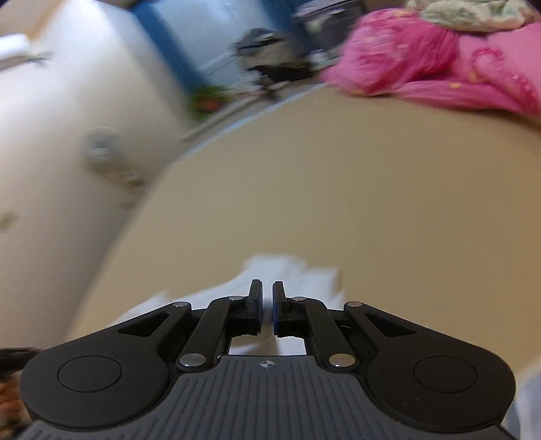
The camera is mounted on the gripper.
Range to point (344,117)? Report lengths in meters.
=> Somewhere near 0.76 m.
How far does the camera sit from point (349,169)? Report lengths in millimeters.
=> Depth: 529 mm.
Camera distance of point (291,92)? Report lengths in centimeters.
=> 170 cm from the camera.
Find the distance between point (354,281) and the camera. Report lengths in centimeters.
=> I'd say 33 cm.
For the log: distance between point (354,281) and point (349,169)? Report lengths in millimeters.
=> The distance is about 290 mm.
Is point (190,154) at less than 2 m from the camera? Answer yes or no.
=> yes
